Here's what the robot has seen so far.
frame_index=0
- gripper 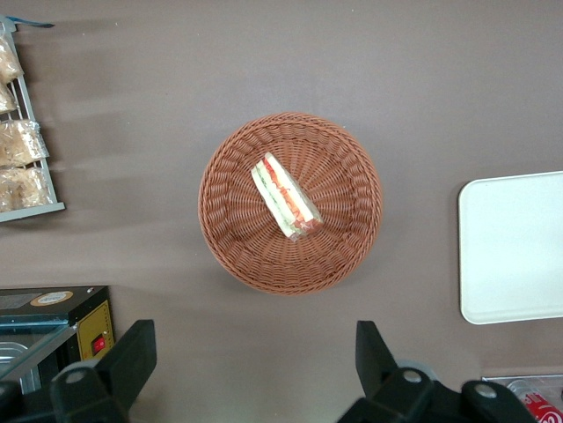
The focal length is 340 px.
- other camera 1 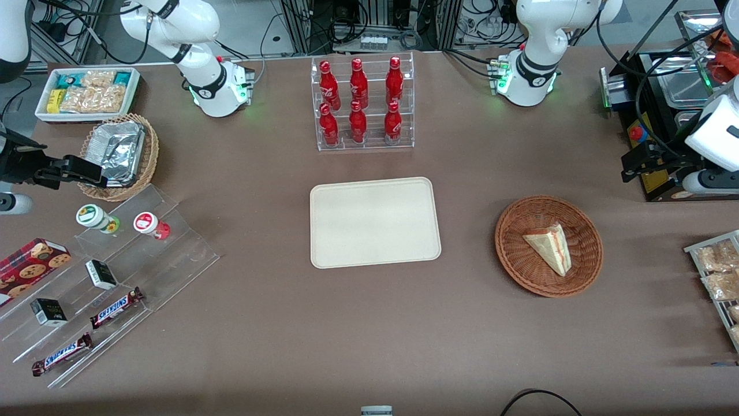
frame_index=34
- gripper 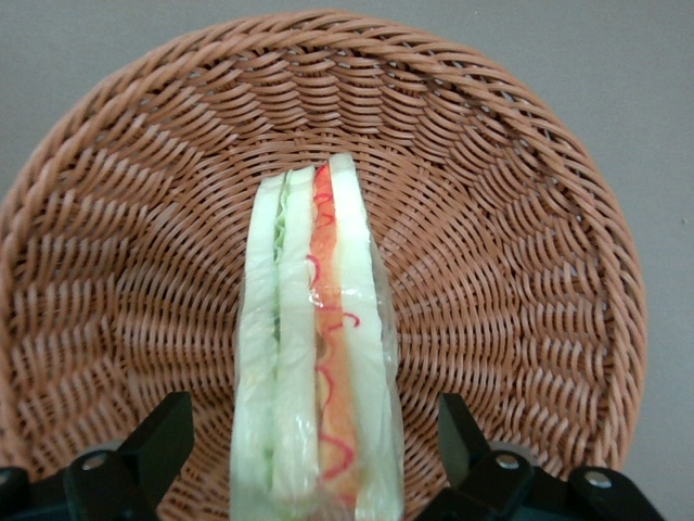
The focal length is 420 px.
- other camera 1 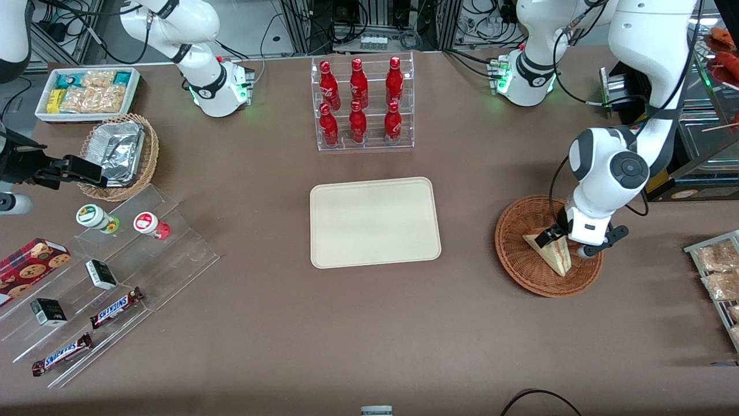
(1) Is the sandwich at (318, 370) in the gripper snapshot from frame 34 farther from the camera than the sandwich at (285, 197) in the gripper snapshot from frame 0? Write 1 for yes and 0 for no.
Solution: 0
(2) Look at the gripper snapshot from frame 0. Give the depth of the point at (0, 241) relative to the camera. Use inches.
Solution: 24.5 inches
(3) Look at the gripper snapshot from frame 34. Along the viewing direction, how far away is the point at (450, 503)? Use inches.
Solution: 3.3 inches
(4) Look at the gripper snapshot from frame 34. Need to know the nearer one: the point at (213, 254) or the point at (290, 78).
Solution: the point at (290, 78)
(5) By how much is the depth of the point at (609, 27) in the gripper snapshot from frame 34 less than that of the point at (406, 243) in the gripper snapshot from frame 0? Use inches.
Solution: 14.9 inches
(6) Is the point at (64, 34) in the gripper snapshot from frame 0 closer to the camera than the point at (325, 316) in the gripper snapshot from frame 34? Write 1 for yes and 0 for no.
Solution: 0
